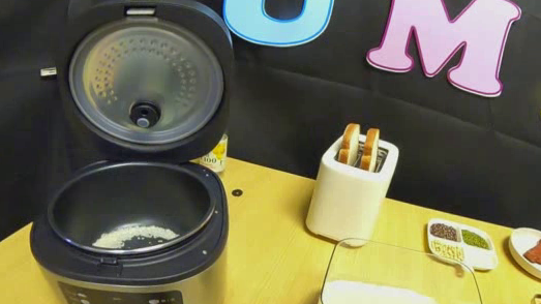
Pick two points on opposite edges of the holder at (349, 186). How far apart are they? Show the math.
Actual span ≈ 11.6 cm
Edge pixels: (316, 180), (385, 197)
Span in pixels = √((385 − 316)² + (197 − 180)²) = 71 px
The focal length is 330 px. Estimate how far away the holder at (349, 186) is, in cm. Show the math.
Depth = focal length × actual span / span in pixels = 330 × 11.6 / 71 = 53.9 cm
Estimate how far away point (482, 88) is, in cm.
66.8
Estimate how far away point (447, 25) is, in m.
0.63
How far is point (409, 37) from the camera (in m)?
0.66
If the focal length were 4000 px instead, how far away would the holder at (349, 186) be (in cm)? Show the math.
Depth = focal length × actual span / span in pixels = 4000 × 11.6 / 71 = 653.5 cm
